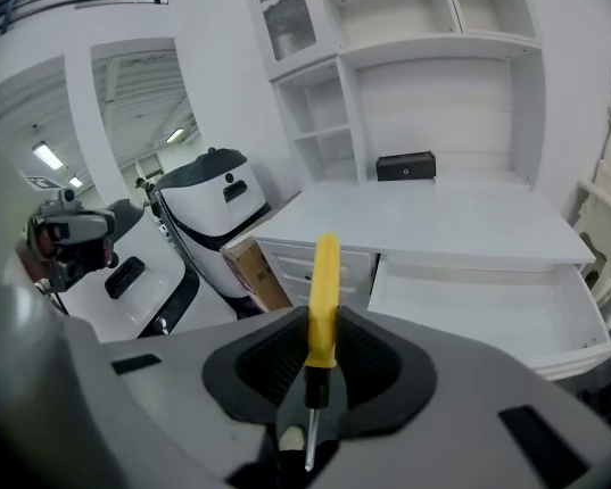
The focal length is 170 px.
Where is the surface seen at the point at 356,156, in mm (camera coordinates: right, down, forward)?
(188, -331, 572)

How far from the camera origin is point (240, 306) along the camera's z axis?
1.093 meters

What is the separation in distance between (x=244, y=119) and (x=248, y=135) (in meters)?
0.113

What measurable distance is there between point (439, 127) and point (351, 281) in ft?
2.371

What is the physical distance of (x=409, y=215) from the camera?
412mm

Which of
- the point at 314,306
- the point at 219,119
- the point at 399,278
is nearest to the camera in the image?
the point at 314,306

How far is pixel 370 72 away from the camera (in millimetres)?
477

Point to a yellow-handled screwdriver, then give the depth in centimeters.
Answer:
(323,301), 11.1 centimeters

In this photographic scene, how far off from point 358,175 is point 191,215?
0.807 metres

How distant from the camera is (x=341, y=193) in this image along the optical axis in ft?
2.113

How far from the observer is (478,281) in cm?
31.1

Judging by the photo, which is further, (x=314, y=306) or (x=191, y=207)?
(x=191, y=207)

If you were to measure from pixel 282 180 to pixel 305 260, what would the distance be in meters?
0.803

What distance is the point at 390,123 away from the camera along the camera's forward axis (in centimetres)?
58.2

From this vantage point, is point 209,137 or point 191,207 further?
point 209,137

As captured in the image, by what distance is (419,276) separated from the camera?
1.293 feet

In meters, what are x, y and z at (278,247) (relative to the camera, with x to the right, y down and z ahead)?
(-0.085, 0.009, 0.534)

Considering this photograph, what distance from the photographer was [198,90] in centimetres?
95.6
